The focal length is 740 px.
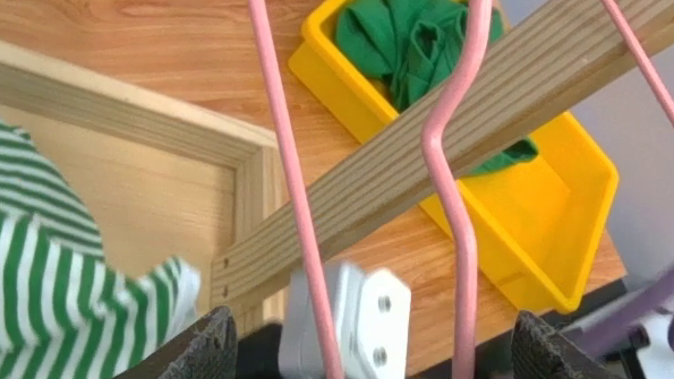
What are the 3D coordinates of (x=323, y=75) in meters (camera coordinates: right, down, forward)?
(-0.011, -0.102, 0.671)

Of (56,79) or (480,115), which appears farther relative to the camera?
(56,79)

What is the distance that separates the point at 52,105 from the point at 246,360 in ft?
0.965

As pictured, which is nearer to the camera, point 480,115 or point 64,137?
point 480,115

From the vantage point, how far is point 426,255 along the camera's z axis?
697 millimetres

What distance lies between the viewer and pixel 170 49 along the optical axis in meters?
0.621

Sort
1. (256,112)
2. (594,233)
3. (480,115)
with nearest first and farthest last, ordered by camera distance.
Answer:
1. (480,115)
2. (256,112)
3. (594,233)

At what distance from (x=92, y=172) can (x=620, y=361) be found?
1.211 ft

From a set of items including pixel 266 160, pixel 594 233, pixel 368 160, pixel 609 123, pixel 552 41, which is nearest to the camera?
pixel 552 41

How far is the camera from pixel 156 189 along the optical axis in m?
0.550

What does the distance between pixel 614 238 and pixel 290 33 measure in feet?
1.662

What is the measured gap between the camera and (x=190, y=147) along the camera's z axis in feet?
1.866

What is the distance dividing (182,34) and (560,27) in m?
0.396

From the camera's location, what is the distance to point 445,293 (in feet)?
2.264

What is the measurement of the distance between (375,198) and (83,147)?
242mm

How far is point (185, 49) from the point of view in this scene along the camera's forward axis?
0.629 metres

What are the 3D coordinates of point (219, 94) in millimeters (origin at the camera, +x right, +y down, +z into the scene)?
(-98, -79, 630)

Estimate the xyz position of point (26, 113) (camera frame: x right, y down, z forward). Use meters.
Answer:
(-0.211, -0.051, 0.516)

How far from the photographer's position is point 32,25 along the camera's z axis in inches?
21.83

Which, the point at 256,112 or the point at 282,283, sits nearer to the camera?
the point at 282,283

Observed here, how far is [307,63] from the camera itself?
2.207 ft

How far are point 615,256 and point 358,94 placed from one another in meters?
0.445

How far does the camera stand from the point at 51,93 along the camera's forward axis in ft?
1.647
